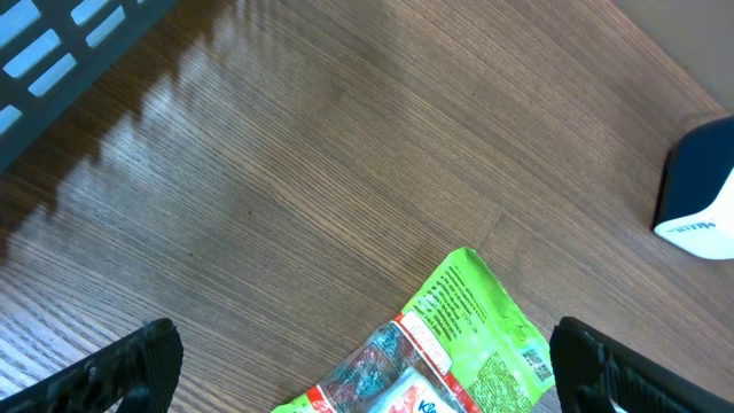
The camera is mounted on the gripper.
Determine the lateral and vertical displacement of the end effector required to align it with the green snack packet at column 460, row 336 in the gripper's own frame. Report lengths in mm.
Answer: right: 66 mm; down: 125 mm
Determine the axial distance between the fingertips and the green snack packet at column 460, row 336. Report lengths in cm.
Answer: 12.5 cm
